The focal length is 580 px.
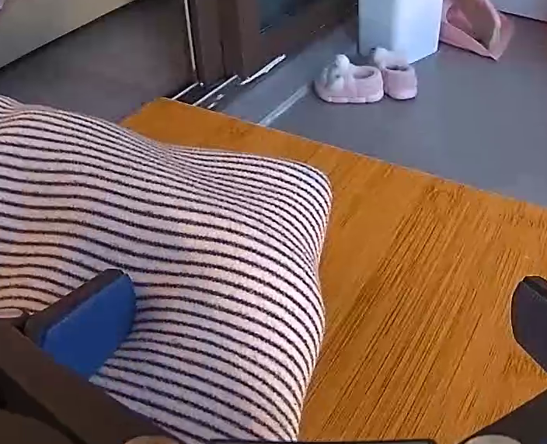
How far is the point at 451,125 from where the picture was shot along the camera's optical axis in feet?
4.002

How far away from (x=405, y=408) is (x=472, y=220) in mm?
103

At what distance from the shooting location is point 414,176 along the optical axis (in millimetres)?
283

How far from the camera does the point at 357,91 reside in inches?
49.49

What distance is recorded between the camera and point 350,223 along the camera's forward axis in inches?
10.28

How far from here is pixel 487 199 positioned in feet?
0.874

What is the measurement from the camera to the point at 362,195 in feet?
0.900

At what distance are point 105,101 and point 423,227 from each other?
1190 millimetres

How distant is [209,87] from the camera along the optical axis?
124.7 centimetres

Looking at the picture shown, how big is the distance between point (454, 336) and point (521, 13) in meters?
1.770

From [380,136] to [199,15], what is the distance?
18.05 inches

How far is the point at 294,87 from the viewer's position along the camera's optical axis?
4.333ft

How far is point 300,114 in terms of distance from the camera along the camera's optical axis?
4.221 ft

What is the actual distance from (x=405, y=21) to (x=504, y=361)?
4.057 feet

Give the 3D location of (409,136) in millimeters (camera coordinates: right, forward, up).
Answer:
(286, 1203, 179)

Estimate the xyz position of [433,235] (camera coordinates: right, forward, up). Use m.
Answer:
(0.070, 0.251, -0.007)

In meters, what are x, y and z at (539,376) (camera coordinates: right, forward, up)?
(0.095, 0.193, -0.059)
